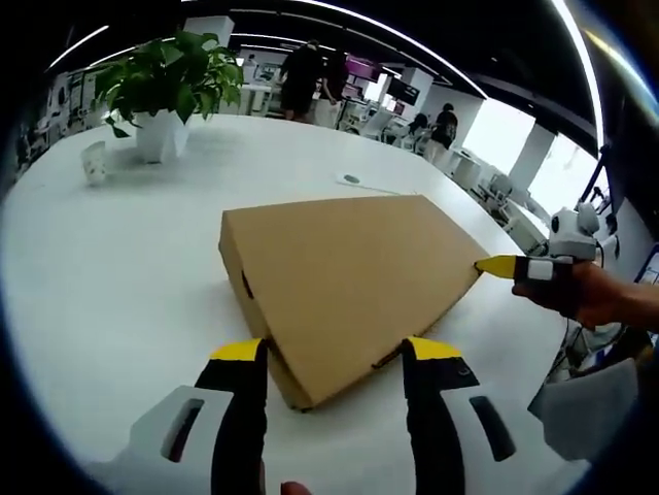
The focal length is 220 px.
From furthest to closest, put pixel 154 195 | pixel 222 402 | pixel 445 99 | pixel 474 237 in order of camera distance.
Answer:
pixel 445 99
pixel 474 237
pixel 154 195
pixel 222 402

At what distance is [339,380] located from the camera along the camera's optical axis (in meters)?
0.095

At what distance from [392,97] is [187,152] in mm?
3948

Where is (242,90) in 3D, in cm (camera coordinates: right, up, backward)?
(-123.8, 203.4, -211.1)

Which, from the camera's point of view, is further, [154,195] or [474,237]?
[474,237]

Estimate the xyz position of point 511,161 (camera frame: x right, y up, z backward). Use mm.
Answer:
(4023, 1956, -3550)

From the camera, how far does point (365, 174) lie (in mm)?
583

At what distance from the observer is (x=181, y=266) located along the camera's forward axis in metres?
0.208

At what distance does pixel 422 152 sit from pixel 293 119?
2401 mm

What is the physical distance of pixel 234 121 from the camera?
70.1cm

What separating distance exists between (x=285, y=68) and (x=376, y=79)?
5.102 ft

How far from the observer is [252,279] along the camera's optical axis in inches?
4.76

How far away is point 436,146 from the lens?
3.216 metres

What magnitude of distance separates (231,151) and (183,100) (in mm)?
237

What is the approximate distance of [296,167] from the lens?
484 millimetres

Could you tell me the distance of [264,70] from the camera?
3.976 metres

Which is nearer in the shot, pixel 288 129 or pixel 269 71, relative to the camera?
pixel 288 129
